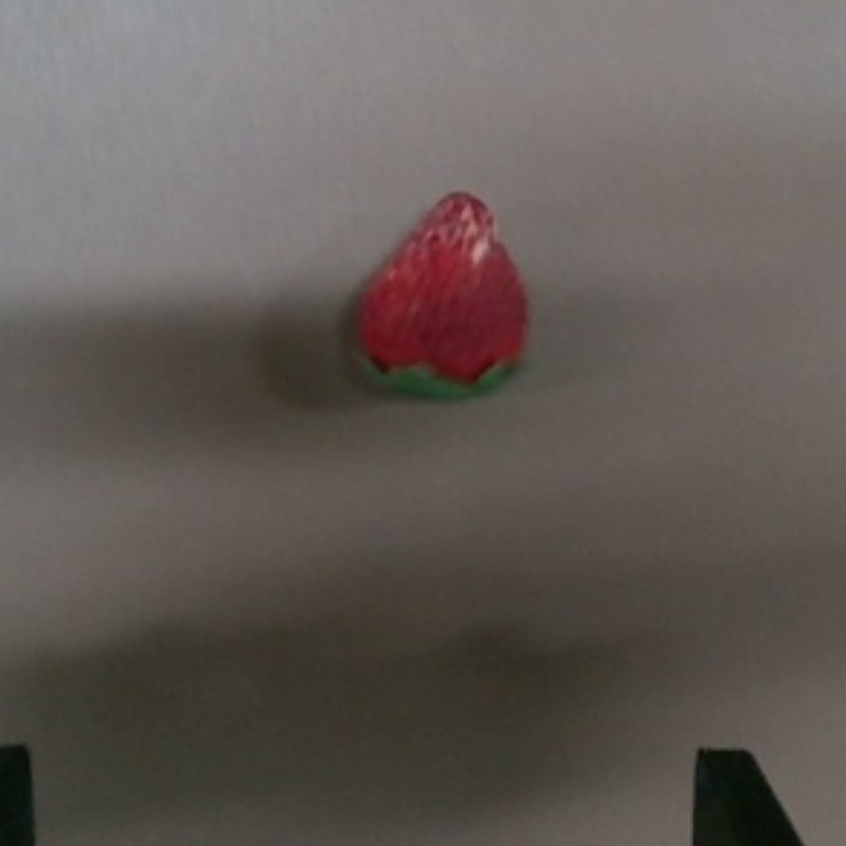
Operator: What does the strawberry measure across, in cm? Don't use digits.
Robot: three centimetres
